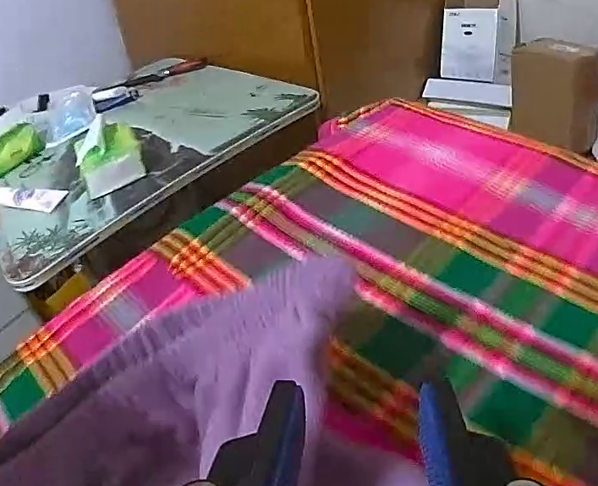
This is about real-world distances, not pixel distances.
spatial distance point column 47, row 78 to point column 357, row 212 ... 1343 mm
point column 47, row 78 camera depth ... 1371 mm
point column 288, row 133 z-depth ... 1059 mm
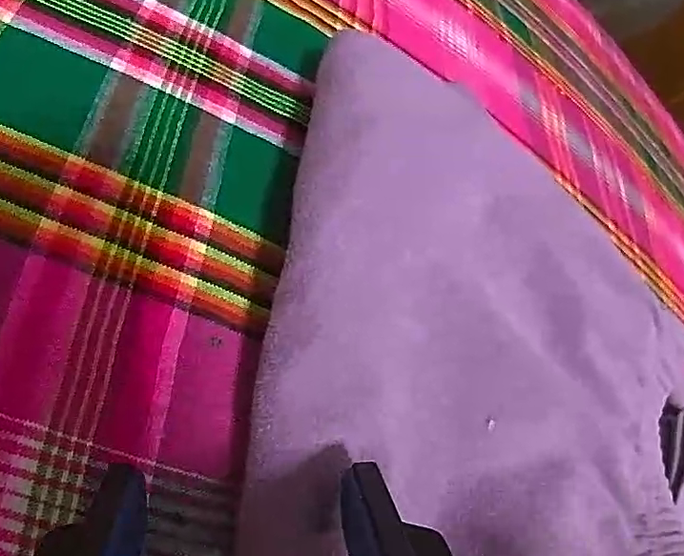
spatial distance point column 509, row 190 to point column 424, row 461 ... 109 mm
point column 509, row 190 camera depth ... 213 mm
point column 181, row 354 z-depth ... 141 mm
